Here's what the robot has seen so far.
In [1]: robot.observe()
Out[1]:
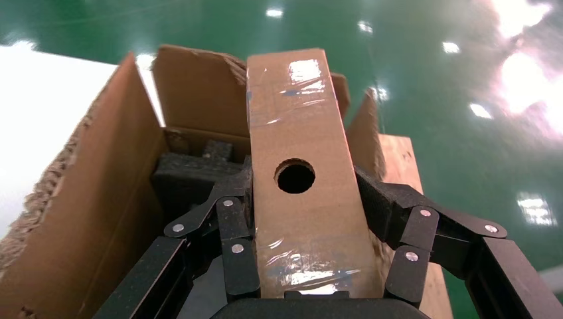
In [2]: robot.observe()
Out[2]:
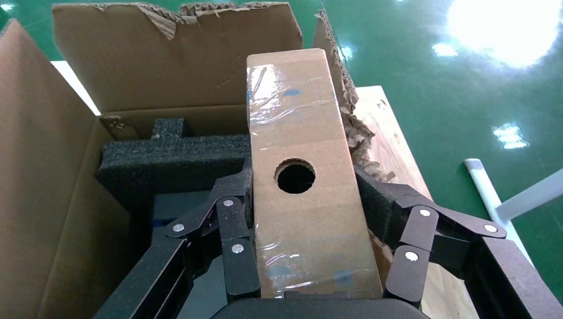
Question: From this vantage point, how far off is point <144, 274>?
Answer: Its depth is about 83 mm.

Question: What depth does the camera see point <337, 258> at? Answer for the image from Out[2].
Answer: Its depth is about 121 mm.

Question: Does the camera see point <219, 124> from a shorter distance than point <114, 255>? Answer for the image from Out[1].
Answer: no

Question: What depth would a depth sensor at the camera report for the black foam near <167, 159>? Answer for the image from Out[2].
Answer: Approximately 380 mm.

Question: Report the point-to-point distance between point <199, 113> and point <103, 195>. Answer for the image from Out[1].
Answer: approx 175 mm

